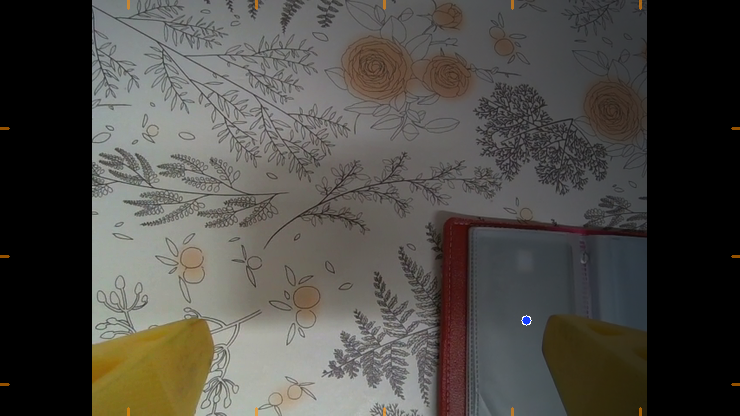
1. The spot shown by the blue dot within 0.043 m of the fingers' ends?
No
